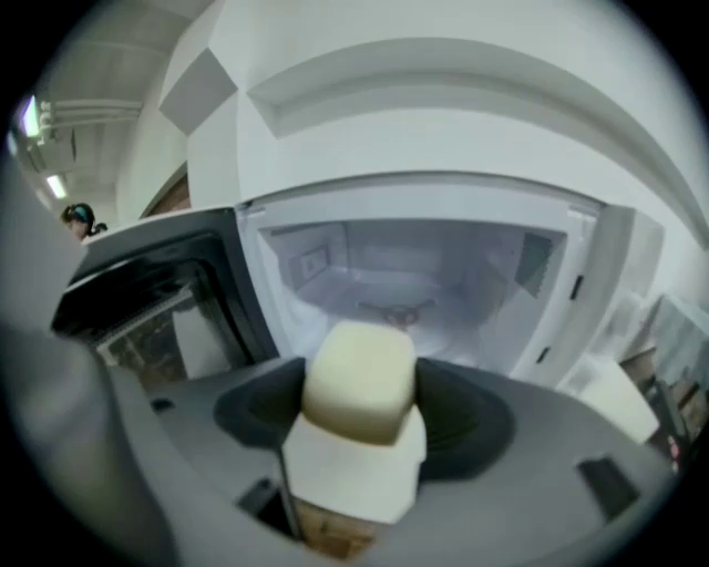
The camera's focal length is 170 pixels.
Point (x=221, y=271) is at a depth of 14.2 cm.
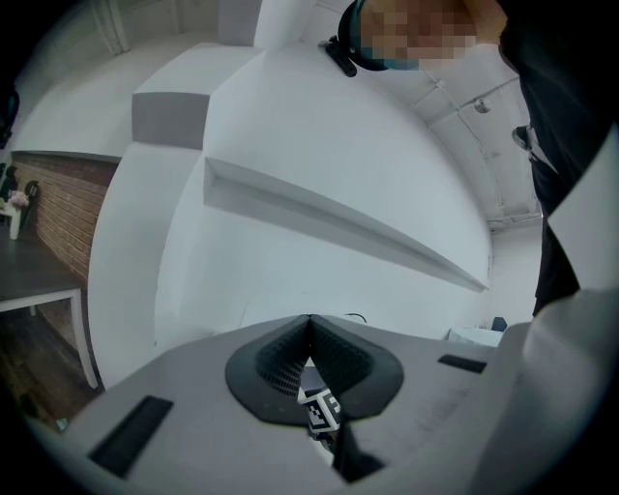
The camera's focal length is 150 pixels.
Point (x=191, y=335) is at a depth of 49.0 cm.
